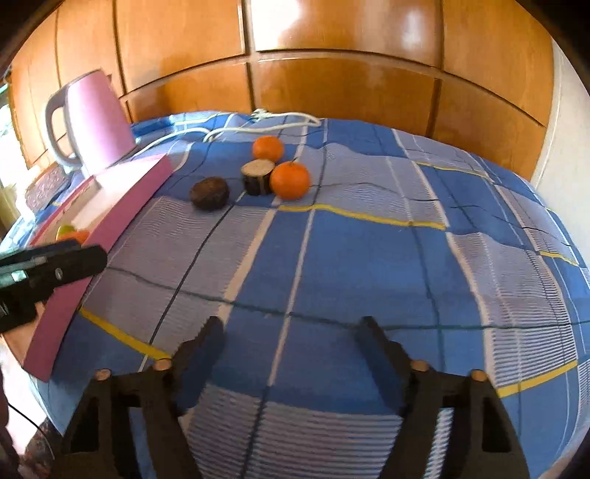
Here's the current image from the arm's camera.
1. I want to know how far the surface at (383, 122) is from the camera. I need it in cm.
37.9
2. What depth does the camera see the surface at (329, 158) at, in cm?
27.0
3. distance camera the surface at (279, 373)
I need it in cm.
10.3
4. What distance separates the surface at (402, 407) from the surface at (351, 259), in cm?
11.1
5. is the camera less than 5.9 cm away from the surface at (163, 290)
no
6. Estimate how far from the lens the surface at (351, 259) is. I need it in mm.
155
